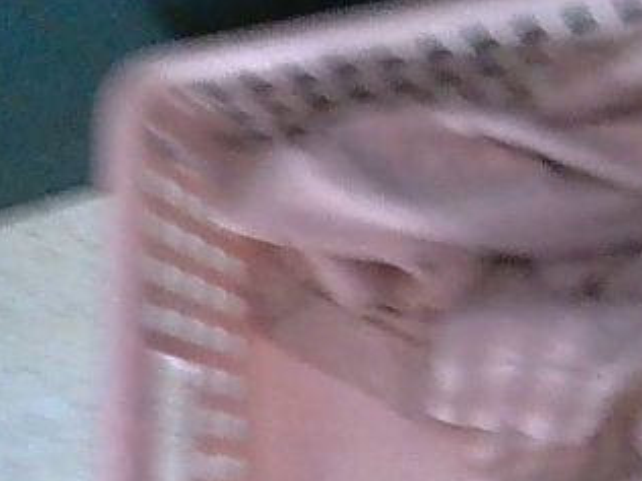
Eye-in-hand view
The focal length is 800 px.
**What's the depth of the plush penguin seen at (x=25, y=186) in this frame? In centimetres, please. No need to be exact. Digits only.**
plush penguin not found

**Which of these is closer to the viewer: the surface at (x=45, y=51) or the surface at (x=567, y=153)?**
surface at (x=567, y=153)

